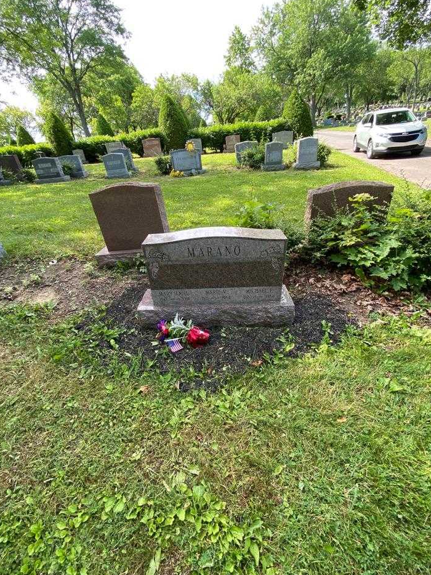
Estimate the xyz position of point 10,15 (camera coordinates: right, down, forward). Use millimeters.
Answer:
(-9992, -13255, 13248)

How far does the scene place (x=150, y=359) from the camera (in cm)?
256

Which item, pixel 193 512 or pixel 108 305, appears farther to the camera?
pixel 108 305

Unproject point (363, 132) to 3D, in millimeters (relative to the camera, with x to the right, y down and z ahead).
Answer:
(6711, -7056, 12462)

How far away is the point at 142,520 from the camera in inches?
59.9

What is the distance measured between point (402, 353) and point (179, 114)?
17230 millimetres

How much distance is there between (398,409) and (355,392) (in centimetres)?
29

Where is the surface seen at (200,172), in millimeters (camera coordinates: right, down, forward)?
(-680, -5140, 12203)

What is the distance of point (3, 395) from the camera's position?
7.47 ft

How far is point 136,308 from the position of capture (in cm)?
316

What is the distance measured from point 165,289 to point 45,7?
3340 centimetres

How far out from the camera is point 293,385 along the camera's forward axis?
7.37ft

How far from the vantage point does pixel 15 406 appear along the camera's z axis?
7.17 feet

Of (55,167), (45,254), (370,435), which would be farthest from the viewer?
(55,167)

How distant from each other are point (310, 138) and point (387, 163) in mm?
3069

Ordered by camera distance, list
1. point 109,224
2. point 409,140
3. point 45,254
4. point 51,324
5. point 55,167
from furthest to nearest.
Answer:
point 55,167 → point 409,140 → point 45,254 → point 109,224 → point 51,324

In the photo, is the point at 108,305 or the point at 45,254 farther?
the point at 45,254

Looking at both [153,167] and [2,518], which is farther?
[153,167]

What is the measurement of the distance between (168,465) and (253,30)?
5229cm

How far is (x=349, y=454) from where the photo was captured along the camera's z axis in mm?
1768

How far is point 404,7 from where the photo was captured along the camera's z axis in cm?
971

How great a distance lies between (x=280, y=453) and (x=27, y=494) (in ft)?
5.28

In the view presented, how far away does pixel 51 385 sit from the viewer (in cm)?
234
